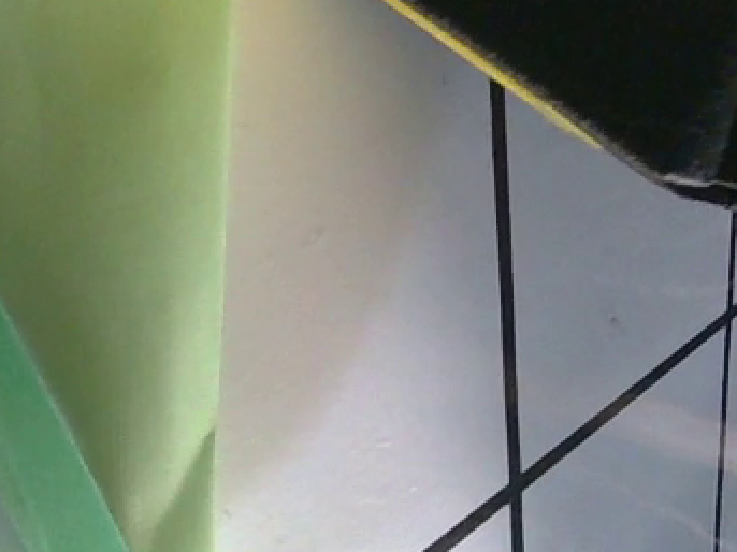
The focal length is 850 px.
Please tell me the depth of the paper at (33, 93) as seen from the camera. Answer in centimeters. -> 8.3 cm
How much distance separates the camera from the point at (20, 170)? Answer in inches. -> 3.3 in
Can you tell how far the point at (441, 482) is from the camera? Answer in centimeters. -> 14.1 cm
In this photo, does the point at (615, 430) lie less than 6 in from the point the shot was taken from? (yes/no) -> no
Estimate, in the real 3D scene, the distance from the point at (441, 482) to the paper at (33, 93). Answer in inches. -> 3.5 in
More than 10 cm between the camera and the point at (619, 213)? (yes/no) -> yes
